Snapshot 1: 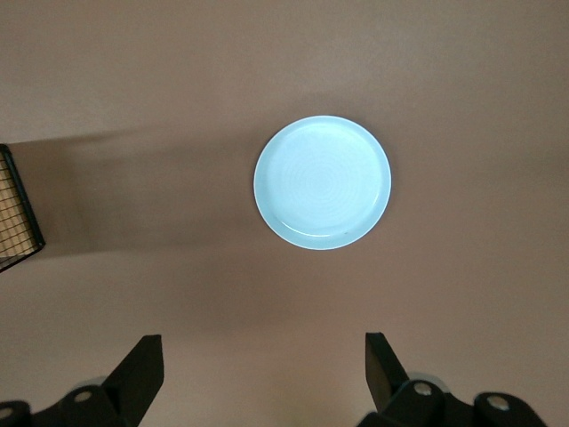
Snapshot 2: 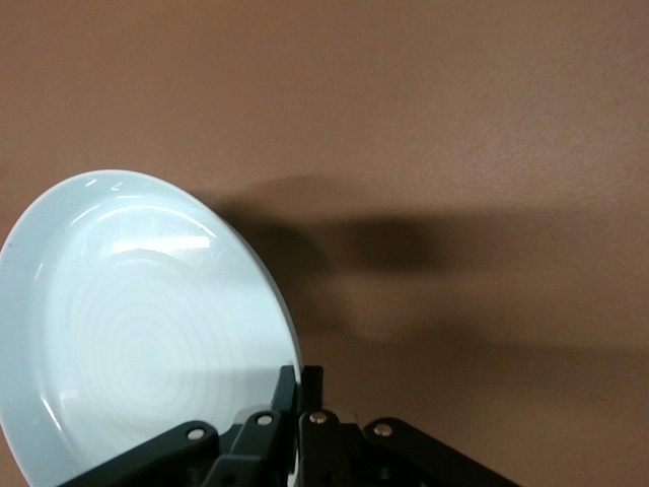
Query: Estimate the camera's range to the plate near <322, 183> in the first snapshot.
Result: It's roughly 48.1 centimeters from the lens.
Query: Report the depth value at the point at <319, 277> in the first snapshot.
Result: Roughly 52.7 centimeters.
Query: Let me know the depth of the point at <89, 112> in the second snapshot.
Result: 26.3 centimeters or so.
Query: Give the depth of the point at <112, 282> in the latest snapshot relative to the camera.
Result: It's roughly 19.2 centimeters from the lens.
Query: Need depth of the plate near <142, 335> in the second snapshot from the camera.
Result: Close to 19.0 centimeters.
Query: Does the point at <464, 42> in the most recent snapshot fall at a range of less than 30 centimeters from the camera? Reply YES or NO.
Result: YES.
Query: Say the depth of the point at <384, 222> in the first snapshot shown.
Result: I'd say 49.8 centimeters.
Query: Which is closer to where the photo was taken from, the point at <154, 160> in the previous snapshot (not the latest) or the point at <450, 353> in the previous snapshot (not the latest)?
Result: The point at <154, 160> in the previous snapshot (not the latest), I think.
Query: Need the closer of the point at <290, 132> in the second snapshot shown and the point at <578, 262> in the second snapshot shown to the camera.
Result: Pretty sure it's the point at <578, 262> in the second snapshot shown.
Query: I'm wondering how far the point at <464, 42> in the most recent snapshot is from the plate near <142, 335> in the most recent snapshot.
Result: It comes to 20.7 centimeters.
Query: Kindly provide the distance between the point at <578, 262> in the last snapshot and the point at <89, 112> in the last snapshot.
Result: Roughly 30.3 centimeters in a straight line.
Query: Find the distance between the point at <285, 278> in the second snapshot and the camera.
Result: 22.6 centimeters.
